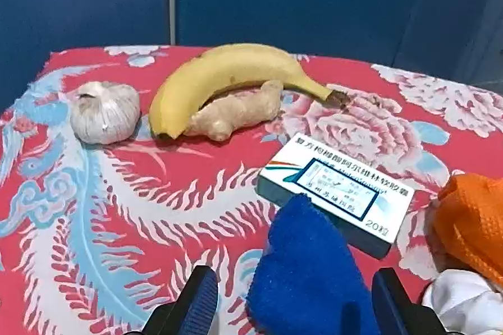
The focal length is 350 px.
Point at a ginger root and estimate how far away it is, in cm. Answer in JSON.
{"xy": [238, 114], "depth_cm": 24.3}
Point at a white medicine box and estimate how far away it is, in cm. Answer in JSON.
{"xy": [338, 193], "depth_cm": 20.5}
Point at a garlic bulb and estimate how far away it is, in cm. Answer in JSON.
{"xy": [103, 112], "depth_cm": 20.6}
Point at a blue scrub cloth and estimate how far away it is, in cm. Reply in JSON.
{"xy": [305, 282], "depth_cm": 15.5}
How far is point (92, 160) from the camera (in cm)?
21.5
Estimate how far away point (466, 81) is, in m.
0.934
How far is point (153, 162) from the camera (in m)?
0.223
